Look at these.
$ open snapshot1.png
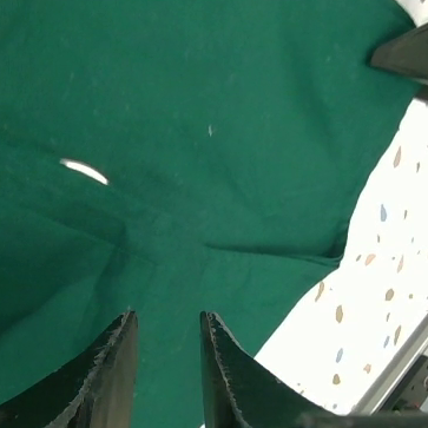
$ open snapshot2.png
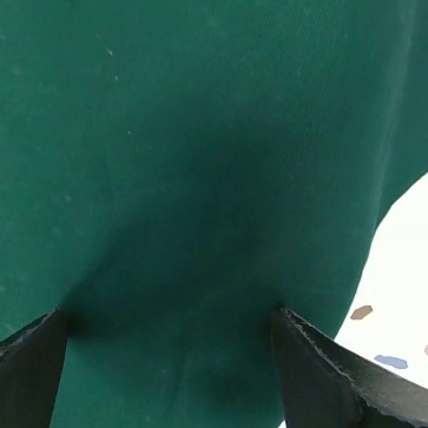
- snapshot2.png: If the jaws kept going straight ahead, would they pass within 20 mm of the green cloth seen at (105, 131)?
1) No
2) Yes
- 1
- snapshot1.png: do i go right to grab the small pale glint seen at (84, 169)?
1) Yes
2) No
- 2
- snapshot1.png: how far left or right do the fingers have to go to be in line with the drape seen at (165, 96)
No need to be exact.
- 6 mm to the left
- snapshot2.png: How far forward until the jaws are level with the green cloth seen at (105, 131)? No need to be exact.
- 32 mm
